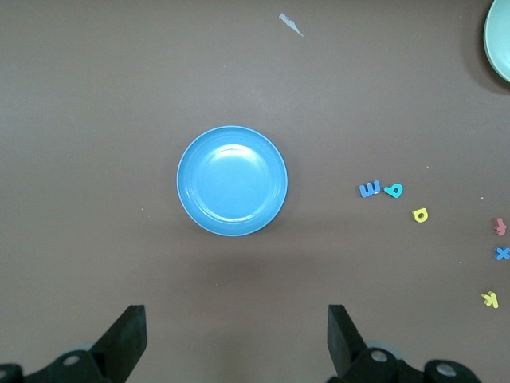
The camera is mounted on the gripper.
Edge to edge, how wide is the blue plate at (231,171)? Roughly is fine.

20 centimetres

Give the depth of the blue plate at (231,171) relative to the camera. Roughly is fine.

56 centimetres

